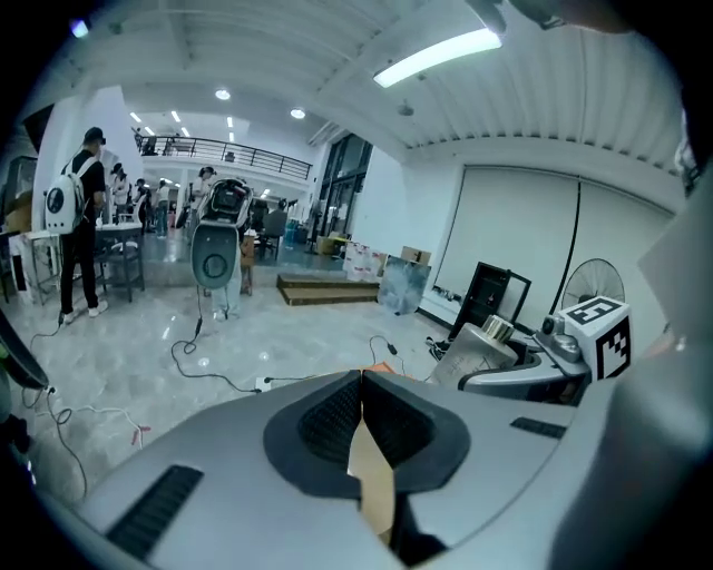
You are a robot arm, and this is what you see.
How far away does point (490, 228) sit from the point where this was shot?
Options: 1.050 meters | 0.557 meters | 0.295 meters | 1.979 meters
1.979 meters

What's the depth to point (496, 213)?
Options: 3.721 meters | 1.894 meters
1.894 meters

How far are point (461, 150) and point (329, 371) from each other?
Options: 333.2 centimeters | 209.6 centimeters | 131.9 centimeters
333.2 centimeters

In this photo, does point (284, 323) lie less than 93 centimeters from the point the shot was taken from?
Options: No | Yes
No

